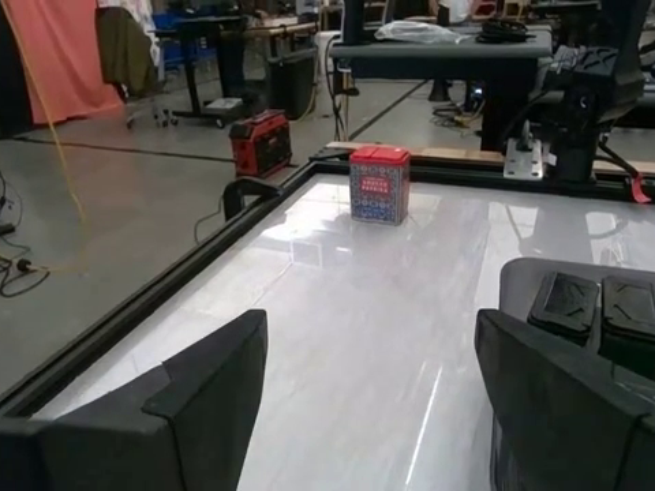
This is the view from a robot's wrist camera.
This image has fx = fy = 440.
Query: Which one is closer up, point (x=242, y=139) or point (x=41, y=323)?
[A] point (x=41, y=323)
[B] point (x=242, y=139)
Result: A
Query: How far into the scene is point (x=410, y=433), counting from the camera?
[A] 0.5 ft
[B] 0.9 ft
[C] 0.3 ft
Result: B
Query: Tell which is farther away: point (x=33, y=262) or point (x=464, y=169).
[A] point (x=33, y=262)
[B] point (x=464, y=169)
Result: A
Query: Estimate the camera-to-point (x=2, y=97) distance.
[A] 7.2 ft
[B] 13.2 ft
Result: B
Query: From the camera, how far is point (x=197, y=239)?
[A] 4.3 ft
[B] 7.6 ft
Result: B
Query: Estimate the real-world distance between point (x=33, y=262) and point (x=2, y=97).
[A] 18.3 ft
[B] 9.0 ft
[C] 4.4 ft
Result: B
